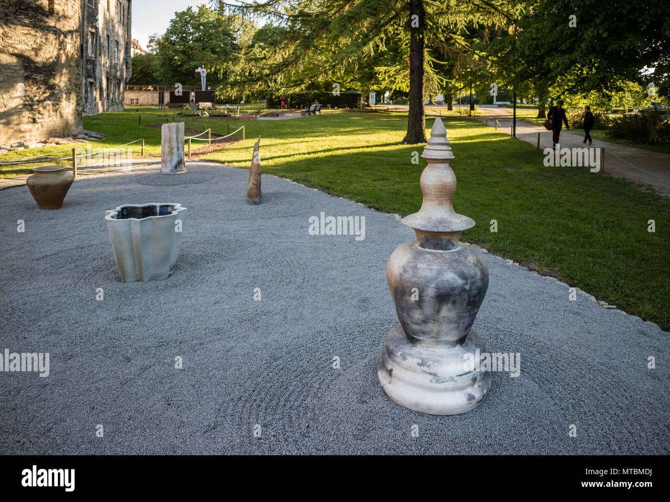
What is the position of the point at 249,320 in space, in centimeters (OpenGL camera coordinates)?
(-105, -85, -630)

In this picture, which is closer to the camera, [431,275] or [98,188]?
[431,275]

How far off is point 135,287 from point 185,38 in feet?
242

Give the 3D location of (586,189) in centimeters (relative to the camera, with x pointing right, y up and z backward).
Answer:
(725, 178, -1472)

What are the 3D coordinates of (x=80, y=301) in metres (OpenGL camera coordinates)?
(-3.36, -0.67, -6.77)

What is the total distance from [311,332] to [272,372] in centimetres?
96

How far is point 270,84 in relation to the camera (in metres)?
22.0

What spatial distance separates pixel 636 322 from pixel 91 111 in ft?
129

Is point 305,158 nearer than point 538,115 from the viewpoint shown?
Yes

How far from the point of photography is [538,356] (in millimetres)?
5363

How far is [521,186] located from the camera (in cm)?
1525

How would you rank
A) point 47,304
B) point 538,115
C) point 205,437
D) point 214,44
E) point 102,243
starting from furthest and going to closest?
point 214,44 → point 538,115 → point 102,243 → point 47,304 → point 205,437

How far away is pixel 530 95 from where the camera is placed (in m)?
29.6

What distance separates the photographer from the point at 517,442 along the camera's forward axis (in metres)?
4.04

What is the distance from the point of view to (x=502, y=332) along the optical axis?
5891 millimetres

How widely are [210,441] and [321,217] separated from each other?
768 centimetres

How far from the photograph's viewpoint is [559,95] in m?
24.4

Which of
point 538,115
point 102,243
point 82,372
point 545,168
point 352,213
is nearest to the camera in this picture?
point 82,372

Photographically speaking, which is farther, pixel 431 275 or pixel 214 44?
pixel 214 44

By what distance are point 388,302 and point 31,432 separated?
4.25 metres

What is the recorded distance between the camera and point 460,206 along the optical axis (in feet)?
40.5

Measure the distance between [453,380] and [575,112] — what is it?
47.8 metres

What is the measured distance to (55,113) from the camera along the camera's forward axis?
70.2 feet
